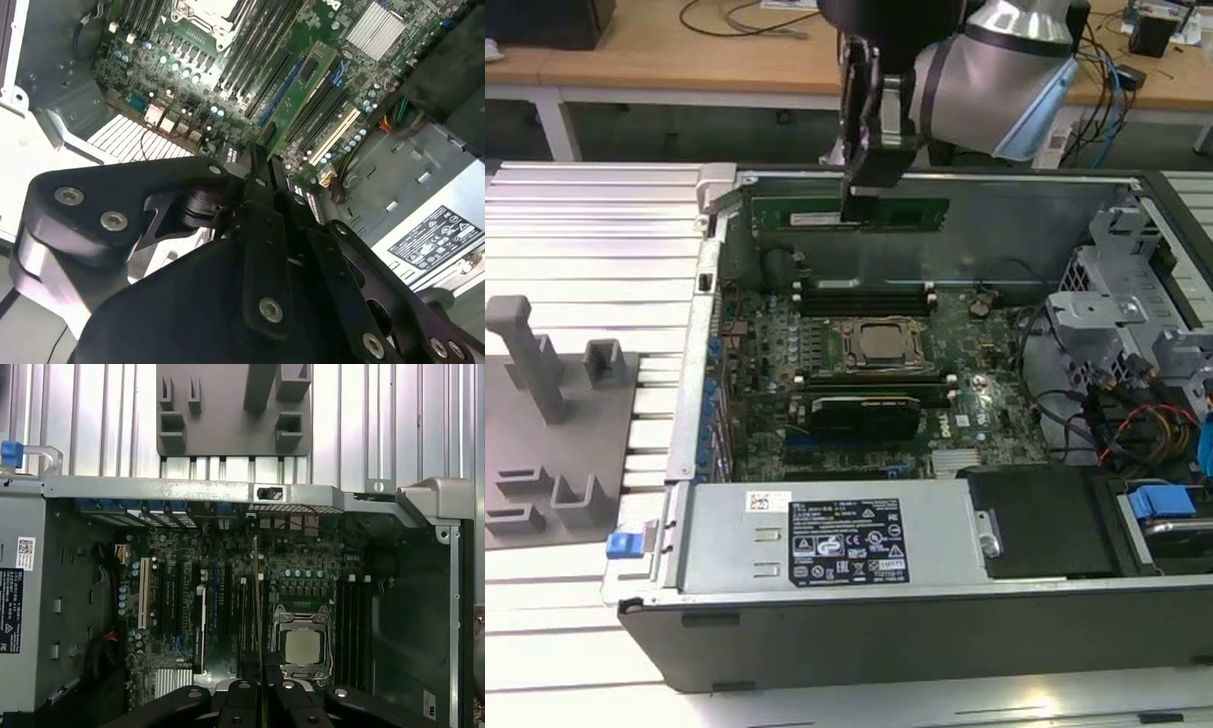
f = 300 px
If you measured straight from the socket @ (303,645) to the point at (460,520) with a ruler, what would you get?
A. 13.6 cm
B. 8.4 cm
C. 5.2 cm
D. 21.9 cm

D

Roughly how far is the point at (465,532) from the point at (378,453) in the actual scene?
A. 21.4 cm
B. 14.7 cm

A

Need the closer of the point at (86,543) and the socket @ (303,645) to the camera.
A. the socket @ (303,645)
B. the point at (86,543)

B

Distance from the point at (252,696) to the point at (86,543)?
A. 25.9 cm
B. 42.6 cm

A

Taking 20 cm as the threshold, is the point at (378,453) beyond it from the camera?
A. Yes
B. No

A

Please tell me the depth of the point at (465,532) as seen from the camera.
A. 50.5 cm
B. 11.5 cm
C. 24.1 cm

C

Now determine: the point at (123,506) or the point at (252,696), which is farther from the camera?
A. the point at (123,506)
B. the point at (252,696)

A

